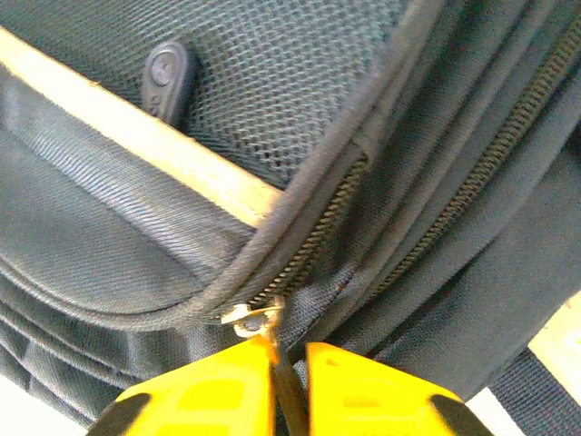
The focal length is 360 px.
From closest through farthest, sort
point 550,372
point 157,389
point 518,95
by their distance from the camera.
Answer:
1. point 157,389
2. point 518,95
3. point 550,372

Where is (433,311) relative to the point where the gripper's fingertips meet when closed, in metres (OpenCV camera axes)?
(0.046, -0.007, 0.022)

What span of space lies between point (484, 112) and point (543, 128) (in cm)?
2.8

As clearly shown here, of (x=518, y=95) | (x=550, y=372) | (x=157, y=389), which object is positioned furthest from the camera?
(x=550, y=372)

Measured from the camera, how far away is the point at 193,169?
0.083 meters

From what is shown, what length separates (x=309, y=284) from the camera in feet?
0.293

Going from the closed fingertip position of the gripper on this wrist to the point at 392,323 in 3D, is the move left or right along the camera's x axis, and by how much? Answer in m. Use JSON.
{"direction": "right", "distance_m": 0.030}

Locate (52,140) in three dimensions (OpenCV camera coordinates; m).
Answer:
(-0.067, -0.023, 0.100)

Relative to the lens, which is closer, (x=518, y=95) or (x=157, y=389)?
(x=157, y=389)

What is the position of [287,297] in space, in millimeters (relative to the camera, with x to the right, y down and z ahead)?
(-1, 19, 88)

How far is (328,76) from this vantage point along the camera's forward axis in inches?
2.99

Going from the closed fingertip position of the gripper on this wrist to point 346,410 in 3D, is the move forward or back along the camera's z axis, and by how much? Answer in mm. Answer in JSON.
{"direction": "back", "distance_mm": 33}

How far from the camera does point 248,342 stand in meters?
0.087

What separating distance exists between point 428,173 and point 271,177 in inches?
1.55

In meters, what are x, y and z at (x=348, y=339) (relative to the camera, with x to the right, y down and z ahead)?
(0.017, 0.035, 0.105)

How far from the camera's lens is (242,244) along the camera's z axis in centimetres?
7.9

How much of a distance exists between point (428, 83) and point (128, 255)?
0.085 metres

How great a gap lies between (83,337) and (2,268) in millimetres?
34

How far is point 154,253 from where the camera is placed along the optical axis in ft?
0.296

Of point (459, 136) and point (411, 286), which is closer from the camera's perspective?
point (459, 136)

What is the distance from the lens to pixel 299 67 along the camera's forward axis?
7.9 centimetres

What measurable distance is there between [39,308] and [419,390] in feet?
0.402

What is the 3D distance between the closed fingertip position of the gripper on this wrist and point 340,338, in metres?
0.018

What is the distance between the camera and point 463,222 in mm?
106

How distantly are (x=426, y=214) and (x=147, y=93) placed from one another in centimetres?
7.9

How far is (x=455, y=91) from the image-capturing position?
3.17 inches

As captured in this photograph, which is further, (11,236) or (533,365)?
(533,365)
